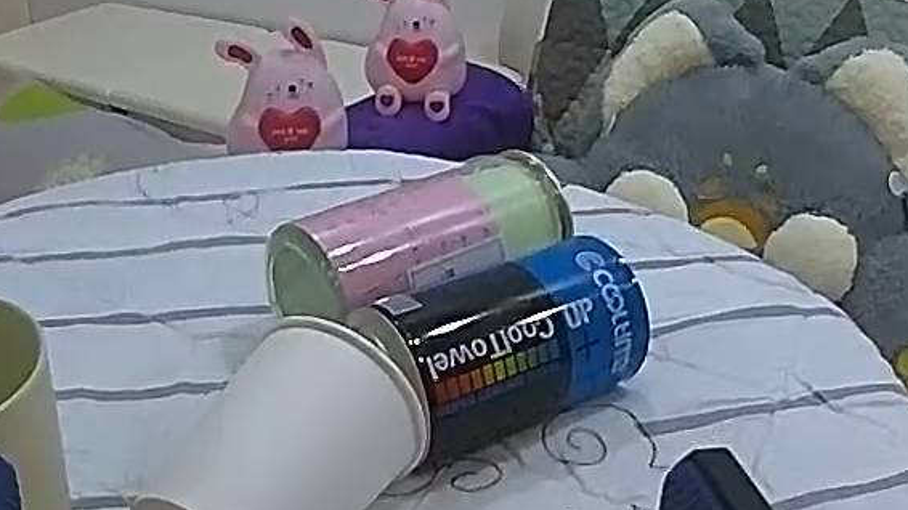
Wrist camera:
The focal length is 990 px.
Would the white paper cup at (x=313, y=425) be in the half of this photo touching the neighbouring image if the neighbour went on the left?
yes
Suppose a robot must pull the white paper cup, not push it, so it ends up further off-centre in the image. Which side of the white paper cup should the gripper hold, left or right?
left
